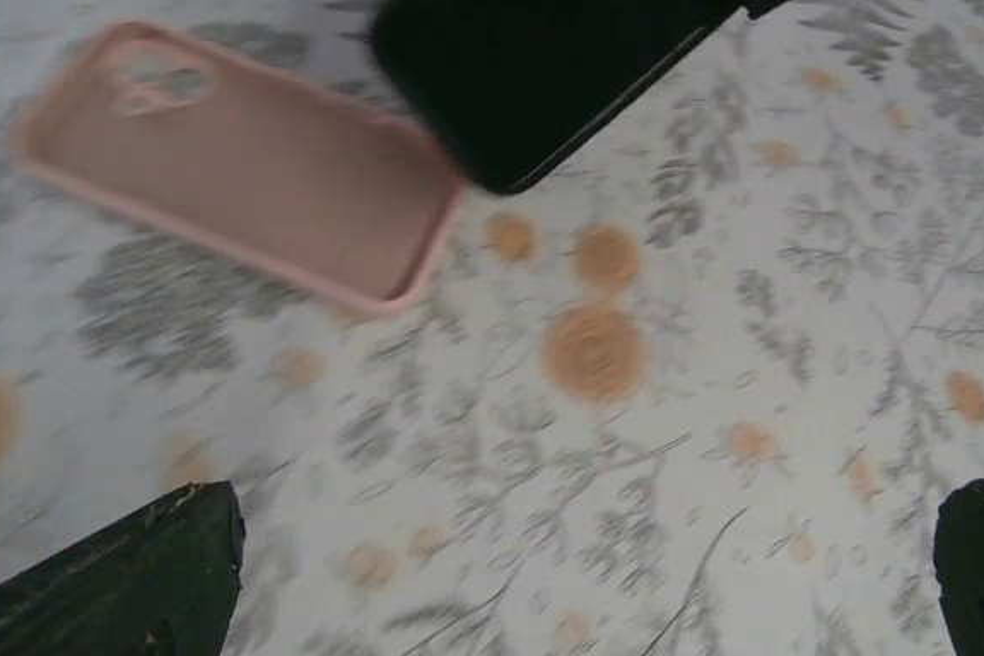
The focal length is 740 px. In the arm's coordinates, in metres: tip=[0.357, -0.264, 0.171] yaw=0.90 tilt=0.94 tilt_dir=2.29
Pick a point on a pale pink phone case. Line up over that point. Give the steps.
Pale pink phone case: pixel (199, 140)
Going straight down, the gripper lands at: (473, 594)
Offset right in the image ≈ -0.112 m
Offset up in the image ≈ 0.155 m
Image right, in the arm's axes = (cos(yaw), sin(yaw)) = (cos(0.90), sin(0.90)) = (0.622, 0.783)
Image up, in the arm's axes = (-sin(yaw), cos(yaw)) = (-0.783, 0.622)
Move = offset right * image right + offset up * image up = -0.112 * (0.622, 0.783) + 0.155 * (-0.783, 0.622) = (-0.191, 0.009) m
Goal = tip + move = (0.357, -0.264) + (-0.191, 0.009) = (0.166, -0.255) m
Distance to move = sqrt((-0.191)^2 + 0.009^2) = 0.191 m
Lined up before the move (within 0.02 m)? 0.191 >= 0.02, so no
